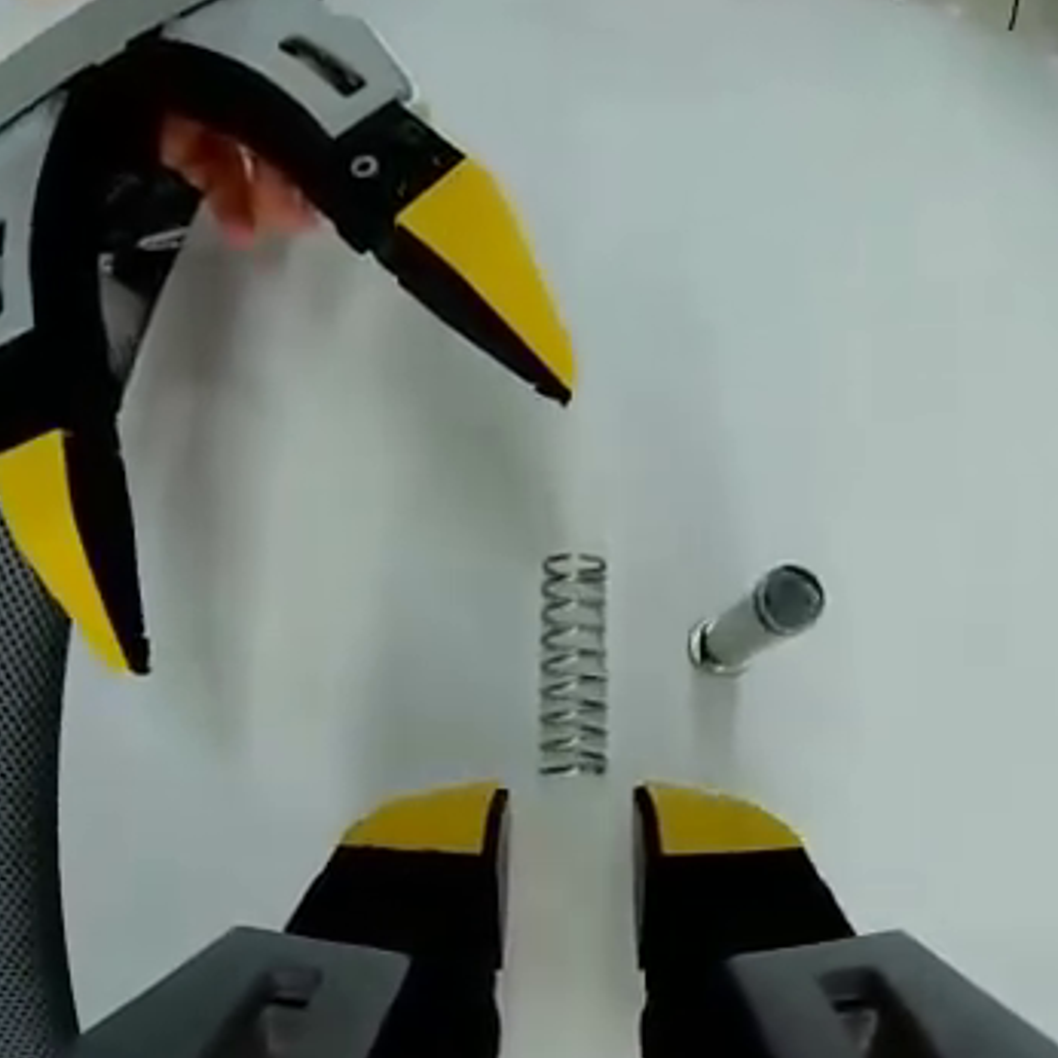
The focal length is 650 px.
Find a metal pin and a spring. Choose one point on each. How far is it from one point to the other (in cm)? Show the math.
Metal pin: at (784, 603), depth ≈ 9.8 cm
Spring: at (573, 710), depth ≈ 14.9 cm
Gap across the image ≈ 4.6 cm
Depth gap = 14.9 - 9.8 = 5.1 cm
Distance = sqrt(gap across the image^2 + depth gap^2) = sqrt(4.6^2 + 5.1^2) = 6.9 cm
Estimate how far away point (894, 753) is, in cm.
14.1
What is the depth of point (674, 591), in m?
0.159
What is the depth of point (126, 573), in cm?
10.0
